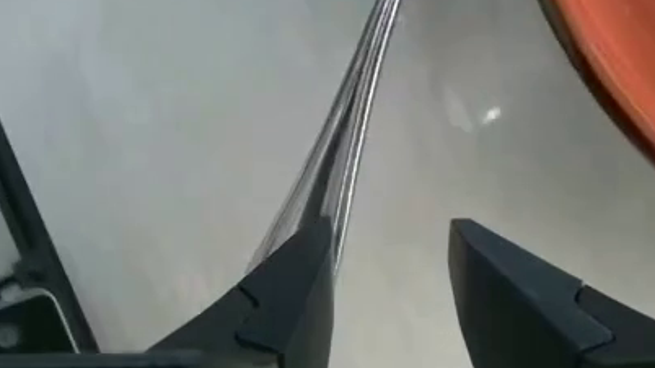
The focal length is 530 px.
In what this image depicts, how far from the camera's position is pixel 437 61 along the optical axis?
156mm

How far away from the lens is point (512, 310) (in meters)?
0.077

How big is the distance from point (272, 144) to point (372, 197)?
0.041 meters

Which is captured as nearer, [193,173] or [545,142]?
[545,142]

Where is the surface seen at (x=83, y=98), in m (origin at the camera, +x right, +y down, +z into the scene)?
(-0.098, -0.035, 0.216)

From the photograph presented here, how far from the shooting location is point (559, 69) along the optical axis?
0.144 metres

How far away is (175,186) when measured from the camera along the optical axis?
0.663 feet

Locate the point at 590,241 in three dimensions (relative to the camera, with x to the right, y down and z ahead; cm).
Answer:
(7.4, 1.6, 14.7)

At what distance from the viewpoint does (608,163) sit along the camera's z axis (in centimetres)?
14.3

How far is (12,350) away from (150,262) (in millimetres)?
53

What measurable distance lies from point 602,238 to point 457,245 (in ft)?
0.227

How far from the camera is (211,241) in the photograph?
0.198 m

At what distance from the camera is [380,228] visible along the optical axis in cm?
17.0

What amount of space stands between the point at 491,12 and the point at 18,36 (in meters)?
0.195

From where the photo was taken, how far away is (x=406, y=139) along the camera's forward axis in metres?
0.163

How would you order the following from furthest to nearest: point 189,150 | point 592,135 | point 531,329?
1. point 189,150
2. point 592,135
3. point 531,329

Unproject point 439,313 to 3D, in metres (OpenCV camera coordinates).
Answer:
(0.035, 0.040, 0.166)

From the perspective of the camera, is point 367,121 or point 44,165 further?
point 44,165

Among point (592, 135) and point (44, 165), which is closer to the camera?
point (592, 135)

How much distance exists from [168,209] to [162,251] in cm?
1.7

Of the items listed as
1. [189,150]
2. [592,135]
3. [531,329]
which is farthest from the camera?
[189,150]

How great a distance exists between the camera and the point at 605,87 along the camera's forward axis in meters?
0.117

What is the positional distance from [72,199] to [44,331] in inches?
2.01
